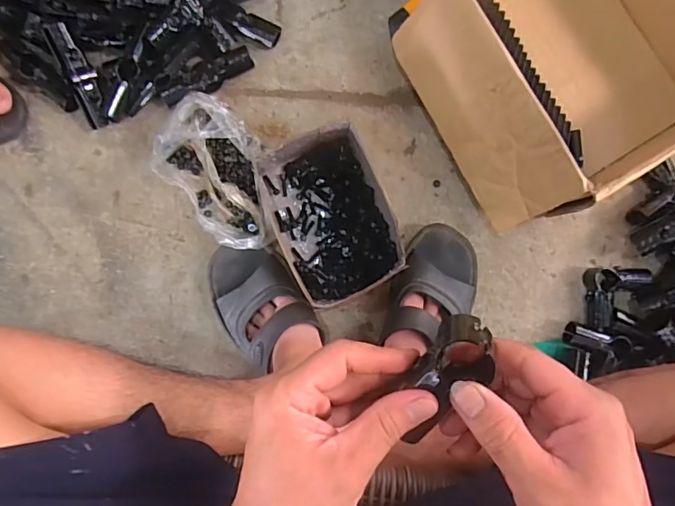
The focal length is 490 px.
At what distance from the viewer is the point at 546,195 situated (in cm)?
60.0

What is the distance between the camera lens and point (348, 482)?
262 mm

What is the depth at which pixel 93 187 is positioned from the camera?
0.667 meters

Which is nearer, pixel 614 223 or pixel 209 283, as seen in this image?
pixel 209 283

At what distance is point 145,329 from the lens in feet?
2.150

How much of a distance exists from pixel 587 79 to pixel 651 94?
9.5 centimetres

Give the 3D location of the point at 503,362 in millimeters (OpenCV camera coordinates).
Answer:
(100, 66, 297)

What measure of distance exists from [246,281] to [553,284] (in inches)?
16.63

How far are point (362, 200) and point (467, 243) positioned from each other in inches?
6.01

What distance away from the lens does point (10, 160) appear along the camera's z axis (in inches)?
26.15

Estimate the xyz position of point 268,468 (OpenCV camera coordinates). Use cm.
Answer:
(-3.7, 11.6, 26.4)

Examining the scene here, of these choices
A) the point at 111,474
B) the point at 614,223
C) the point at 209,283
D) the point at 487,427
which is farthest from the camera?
the point at 614,223

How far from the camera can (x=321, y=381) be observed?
282 mm

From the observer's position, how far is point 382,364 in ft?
0.958

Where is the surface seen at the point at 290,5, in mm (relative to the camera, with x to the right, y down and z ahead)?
(-67, -357, 710)

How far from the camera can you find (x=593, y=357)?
0.653m

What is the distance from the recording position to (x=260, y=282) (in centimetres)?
61.8

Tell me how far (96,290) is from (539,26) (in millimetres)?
726

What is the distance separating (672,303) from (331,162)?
18.93 inches

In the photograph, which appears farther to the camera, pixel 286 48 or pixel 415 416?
pixel 286 48

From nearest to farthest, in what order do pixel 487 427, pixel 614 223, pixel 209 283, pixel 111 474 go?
pixel 487 427 < pixel 111 474 < pixel 209 283 < pixel 614 223

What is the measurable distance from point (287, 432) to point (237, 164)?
47.6 centimetres

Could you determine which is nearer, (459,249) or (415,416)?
(415,416)
